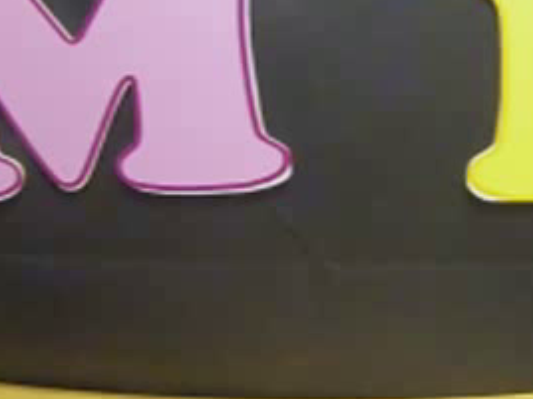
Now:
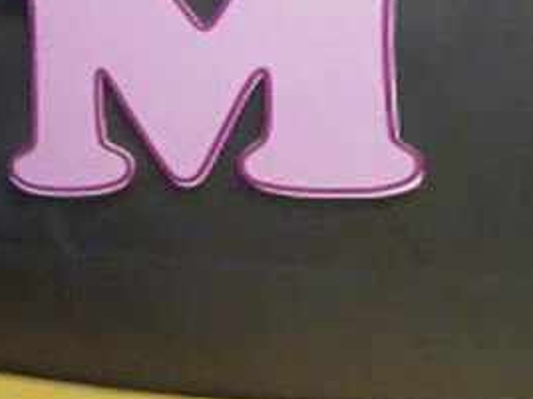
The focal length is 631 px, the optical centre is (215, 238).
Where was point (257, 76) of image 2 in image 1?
[125, 83]
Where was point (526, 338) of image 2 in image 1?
[421, 324]
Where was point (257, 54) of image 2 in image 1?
[124, 62]
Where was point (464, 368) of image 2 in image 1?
[362, 355]
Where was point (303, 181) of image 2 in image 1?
[177, 180]
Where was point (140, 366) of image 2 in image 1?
[52, 364]
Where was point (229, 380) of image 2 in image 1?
[136, 374]
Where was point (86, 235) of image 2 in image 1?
out of view
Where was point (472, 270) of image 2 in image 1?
[355, 259]
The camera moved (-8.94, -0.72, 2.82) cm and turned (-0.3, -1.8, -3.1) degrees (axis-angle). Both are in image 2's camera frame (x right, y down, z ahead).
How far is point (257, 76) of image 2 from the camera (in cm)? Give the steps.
Same point in image 1: (125, 83)
Lens distortion: too large to triangulate
Estimated depth: about 52.6 cm
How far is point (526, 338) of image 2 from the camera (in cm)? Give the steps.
Same point in image 1: (421, 324)
Lens distortion: too large to triangulate
Estimated depth: about 56.6 cm
